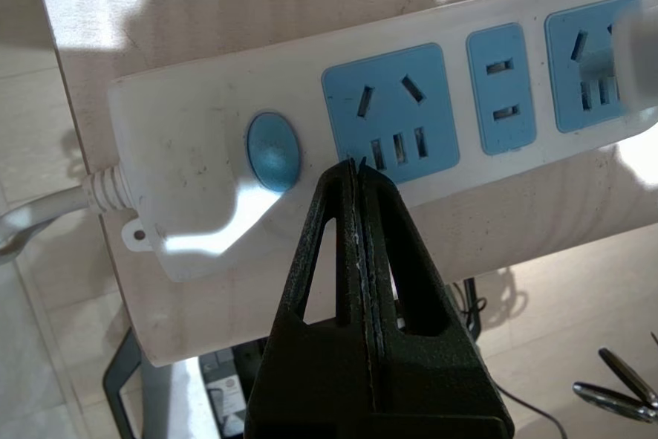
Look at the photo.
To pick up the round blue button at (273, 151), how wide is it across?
1.3 cm
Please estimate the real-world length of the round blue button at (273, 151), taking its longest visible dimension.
2.0 cm
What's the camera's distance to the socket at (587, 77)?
13.6 cm
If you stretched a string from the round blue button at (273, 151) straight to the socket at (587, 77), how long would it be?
9.3 cm
